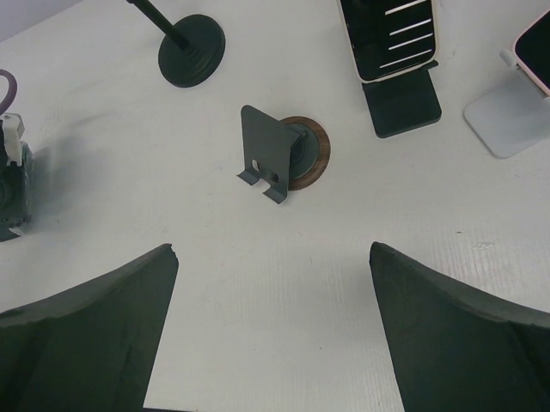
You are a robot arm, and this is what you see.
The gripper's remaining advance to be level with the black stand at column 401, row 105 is twenty-four centimetres.
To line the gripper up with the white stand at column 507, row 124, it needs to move twenty-three centimetres to the right.
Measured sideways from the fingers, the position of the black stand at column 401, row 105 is fourteen centimetres to the right.
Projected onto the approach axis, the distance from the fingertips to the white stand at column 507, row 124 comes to nineteen centimetres.
